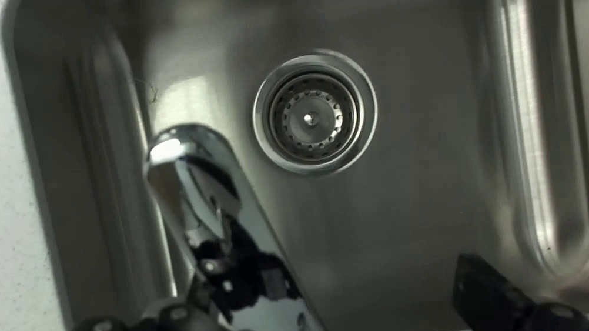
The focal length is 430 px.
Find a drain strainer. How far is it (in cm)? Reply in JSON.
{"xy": [316, 112], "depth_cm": 42.1}
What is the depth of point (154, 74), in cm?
41.1
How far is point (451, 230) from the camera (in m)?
0.40
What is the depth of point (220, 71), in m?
0.41
